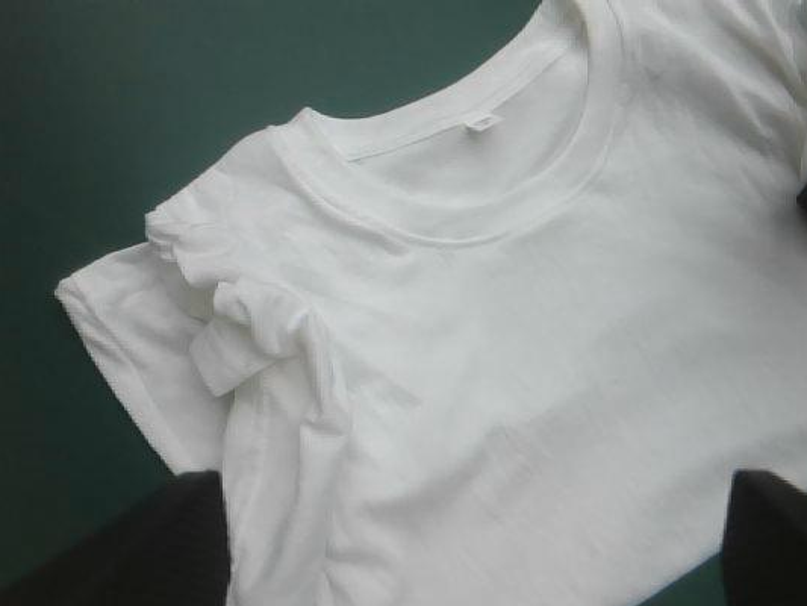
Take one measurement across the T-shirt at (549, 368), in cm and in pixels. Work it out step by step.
True size: about 26.8 cm
Edge pixels: (415, 100), (659, 588)
Size in the image = sqrt((659 - 415)^2 + (588 - 100)^2) = 546 px
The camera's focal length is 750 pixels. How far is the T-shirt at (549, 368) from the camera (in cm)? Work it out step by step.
Distance from the camera = focal length * true size / size in the image = 750 * 26.8 / 546 = 36.8 cm
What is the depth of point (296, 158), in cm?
36.4
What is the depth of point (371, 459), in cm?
33.6
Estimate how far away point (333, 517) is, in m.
0.323
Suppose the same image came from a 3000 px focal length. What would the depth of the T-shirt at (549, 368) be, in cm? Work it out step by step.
Distance from the camera = focal length * true size / size in the image = 3000 * 26.8 / 546 = 147.3 cm
